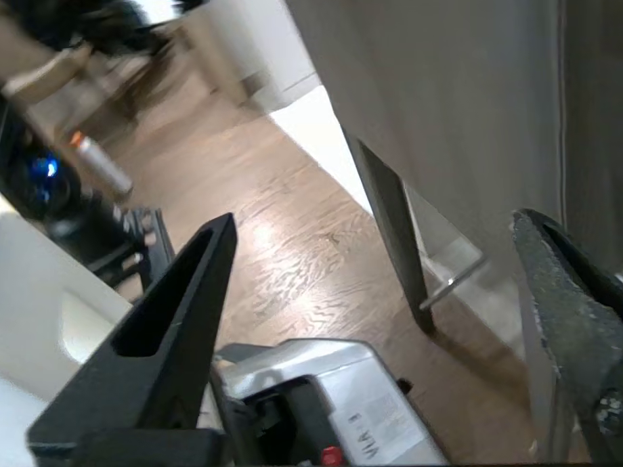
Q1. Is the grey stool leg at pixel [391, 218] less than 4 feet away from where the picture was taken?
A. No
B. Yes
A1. B

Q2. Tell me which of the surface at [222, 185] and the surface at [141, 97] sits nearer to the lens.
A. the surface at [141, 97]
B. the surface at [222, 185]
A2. B

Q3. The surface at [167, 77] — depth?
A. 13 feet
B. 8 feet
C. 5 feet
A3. B

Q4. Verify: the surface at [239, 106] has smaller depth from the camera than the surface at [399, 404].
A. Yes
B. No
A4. B

